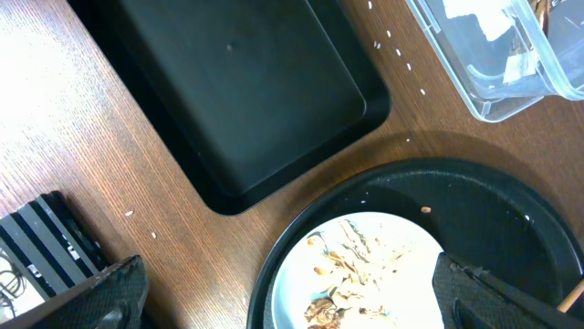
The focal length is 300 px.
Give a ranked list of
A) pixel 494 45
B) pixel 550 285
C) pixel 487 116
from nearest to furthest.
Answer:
pixel 494 45 < pixel 487 116 < pixel 550 285

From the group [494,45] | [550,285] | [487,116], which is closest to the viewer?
[494,45]

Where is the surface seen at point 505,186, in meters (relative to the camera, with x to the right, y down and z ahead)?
(0.222, 0.022, 0.307)

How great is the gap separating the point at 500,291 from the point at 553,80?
0.203 metres

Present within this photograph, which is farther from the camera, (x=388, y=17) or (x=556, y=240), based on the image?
(x=556, y=240)

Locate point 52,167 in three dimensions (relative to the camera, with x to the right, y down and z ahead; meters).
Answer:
(-0.235, 0.002, 0.287)

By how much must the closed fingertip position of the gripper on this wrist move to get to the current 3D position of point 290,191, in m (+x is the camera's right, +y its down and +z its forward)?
(-0.001, -0.007, 0.207)

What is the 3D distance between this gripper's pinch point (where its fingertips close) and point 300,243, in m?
0.203

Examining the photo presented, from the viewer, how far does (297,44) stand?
28.5 cm

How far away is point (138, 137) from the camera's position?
288 mm

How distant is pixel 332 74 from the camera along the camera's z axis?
0.290 m

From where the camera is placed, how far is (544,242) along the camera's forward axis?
12.53 inches

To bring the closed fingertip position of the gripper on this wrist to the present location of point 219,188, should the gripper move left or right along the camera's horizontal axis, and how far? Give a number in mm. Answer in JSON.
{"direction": "left", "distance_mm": 72}

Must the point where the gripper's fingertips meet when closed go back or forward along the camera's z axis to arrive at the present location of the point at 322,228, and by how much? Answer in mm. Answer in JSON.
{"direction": "forward", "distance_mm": 200}

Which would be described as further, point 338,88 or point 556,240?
point 556,240

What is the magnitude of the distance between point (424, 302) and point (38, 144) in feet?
1.390

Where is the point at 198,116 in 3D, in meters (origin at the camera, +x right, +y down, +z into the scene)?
(-0.092, -0.047, 0.287)

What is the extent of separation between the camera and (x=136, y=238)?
29.9 cm

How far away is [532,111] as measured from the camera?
0.306 meters

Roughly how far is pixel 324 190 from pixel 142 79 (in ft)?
0.673

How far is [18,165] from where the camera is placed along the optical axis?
285 mm

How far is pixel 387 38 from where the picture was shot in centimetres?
29.0

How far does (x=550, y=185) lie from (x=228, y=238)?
13.73 inches

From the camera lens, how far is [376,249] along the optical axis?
29.9 centimetres

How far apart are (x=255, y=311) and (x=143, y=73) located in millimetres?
257

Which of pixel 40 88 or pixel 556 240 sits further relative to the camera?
pixel 556 240

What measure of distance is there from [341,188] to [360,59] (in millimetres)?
122
